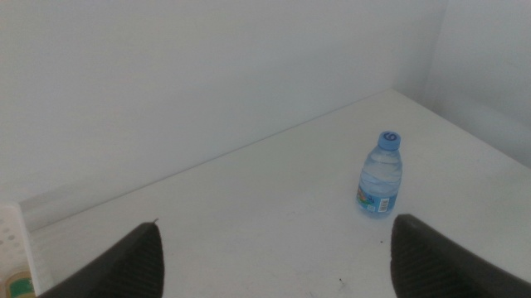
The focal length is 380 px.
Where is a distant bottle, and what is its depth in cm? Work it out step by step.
Position in the image: (381, 175)
Opposite edges: (362, 167), (402, 176)
Apparent size = √((402 - 362)² + (176 - 167)²) = 41 px
Physical size ≈ 6.1 cm
Depth = focal length × physical size / apparent size = 380 × 6.1 / 41 = 56.5 cm
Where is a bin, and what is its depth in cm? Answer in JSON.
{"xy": [12, 243], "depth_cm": 53.7}
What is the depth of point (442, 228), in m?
0.611
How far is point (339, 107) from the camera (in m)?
0.914
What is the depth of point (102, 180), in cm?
68.8
